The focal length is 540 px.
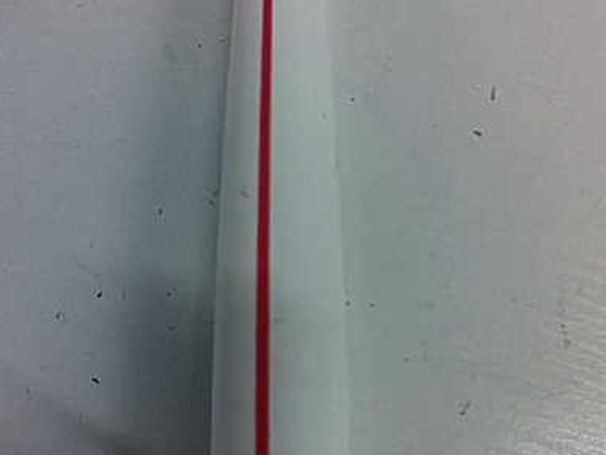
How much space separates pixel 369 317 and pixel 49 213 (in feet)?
0.310

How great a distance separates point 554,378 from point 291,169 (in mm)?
72

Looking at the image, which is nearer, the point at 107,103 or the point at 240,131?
the point at 240,131

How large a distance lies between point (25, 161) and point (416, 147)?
0.117 meters

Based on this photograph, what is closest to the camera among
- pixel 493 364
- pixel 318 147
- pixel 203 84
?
pixel 493 364

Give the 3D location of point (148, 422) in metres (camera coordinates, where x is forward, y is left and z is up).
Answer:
(0.110, 0.034, -0.043)

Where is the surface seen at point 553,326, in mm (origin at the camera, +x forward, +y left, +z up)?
(101, -52, -20)

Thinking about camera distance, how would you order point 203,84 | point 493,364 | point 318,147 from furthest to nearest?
point 203,84, point 318,147, point 493,364

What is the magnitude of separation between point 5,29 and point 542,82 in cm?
20.2

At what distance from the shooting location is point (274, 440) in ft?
0.314

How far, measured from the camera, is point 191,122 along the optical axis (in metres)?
0.143

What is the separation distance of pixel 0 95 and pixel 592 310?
19.7 cm

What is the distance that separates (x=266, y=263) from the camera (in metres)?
0.111

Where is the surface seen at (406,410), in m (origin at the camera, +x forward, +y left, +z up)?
(0.101, -0.021, -0.036)

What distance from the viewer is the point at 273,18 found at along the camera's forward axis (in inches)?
5.51

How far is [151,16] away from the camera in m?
0.168

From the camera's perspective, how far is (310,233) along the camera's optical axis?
11.5cm

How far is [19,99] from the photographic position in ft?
0.547

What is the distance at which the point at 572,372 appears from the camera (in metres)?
0.096

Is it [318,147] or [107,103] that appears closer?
[318,147]

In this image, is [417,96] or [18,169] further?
[18,169]

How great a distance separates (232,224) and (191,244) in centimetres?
1.5

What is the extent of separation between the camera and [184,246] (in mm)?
127
